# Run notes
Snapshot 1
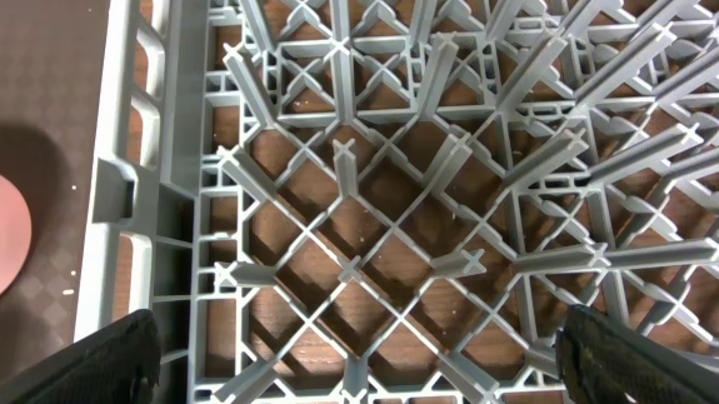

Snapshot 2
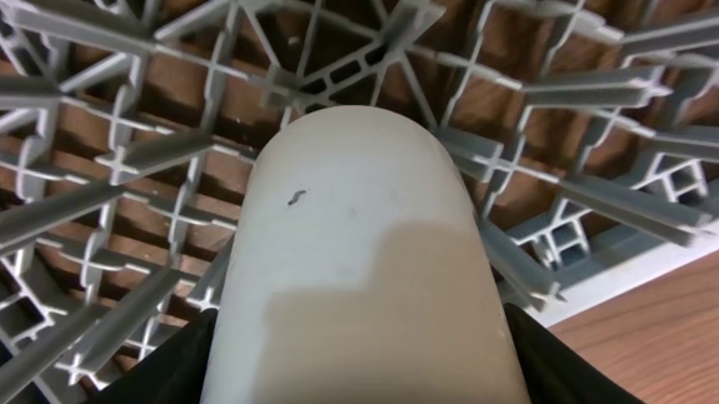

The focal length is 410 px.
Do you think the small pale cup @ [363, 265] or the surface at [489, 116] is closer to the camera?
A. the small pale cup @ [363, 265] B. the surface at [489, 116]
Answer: A. the small pale cup @ [363, 265]
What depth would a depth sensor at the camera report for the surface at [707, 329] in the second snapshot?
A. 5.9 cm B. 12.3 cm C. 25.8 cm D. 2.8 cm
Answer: C. 25.8 cm
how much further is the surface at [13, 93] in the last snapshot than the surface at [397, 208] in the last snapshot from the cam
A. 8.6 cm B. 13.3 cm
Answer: A. 8.6 cm
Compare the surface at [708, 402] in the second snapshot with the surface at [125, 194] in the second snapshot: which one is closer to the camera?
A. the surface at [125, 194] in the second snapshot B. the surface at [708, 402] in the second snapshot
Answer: A. the surface at [125, 194] in the second snapshot
